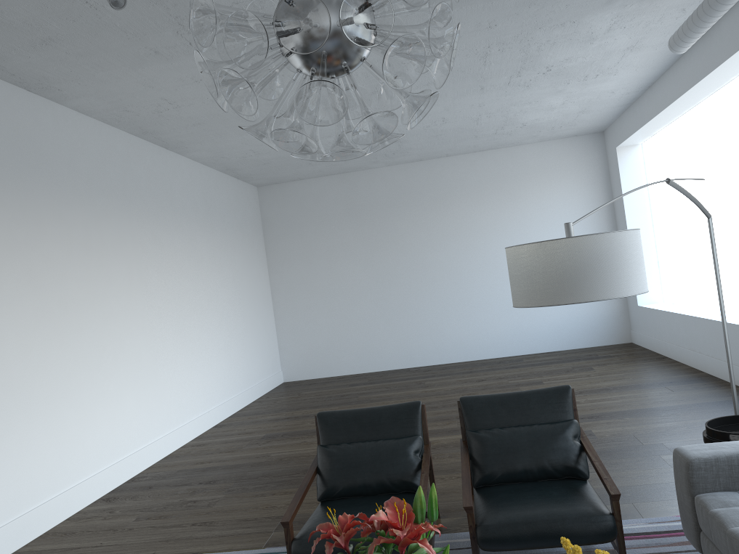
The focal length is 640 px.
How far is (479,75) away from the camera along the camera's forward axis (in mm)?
6108

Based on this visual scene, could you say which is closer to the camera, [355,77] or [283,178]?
[355,77]

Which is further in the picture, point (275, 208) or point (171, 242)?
point (275, 208)

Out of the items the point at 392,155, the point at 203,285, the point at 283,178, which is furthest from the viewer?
the point at 283,178

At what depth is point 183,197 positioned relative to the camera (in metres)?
7.57

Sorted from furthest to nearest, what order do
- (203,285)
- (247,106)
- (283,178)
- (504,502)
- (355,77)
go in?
1. (283,178)
2. (203,285)
3. (355,77)
4. (504,502)
5. (247,106)

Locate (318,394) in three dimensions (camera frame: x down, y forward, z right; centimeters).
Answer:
(161, 880, -69)

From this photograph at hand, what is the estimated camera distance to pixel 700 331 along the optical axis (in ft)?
22.5

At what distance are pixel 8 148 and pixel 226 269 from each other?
13.6ft

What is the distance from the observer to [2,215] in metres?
4.47

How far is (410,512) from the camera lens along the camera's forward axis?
138cm

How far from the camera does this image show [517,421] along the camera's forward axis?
357cm

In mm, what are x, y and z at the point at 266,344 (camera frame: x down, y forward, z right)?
(1041, 9922, -1589)

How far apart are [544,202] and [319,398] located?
4576 mm

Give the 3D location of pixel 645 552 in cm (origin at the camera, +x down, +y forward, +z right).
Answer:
(127, 298, 127)

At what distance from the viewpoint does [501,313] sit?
10026 millimetres

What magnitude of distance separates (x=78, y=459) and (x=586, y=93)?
6.31 metres

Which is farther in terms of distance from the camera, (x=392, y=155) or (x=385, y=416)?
(x=392, y=155)

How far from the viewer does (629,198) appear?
9.19 metres

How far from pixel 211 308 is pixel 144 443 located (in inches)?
91.4

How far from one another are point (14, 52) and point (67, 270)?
1684 mm

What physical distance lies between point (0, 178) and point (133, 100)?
140 cm

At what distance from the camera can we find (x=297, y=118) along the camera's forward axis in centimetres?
127
